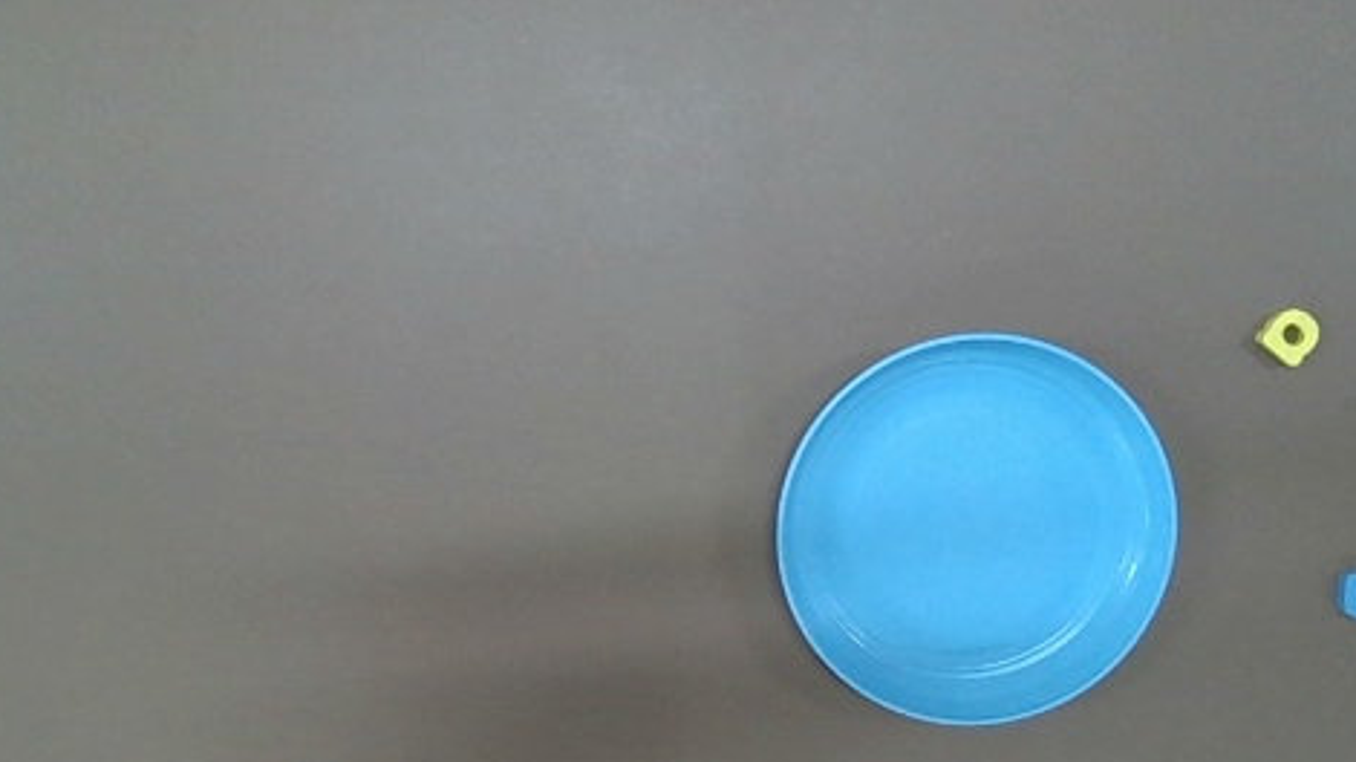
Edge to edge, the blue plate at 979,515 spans 20 centimetres.
